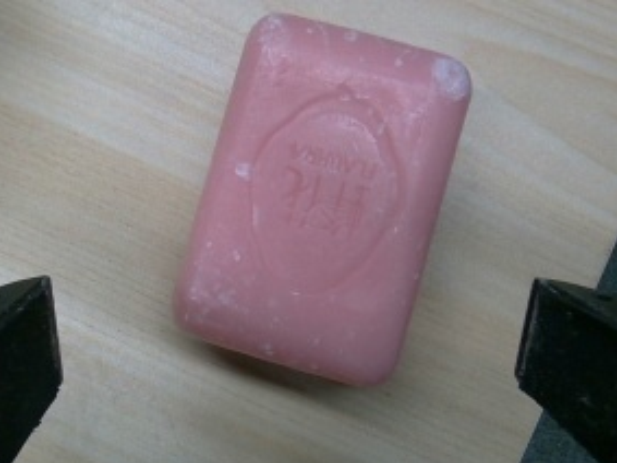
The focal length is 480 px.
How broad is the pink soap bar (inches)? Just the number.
2.0
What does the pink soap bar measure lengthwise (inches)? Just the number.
2.9
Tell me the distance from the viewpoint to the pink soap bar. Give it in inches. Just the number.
4.0
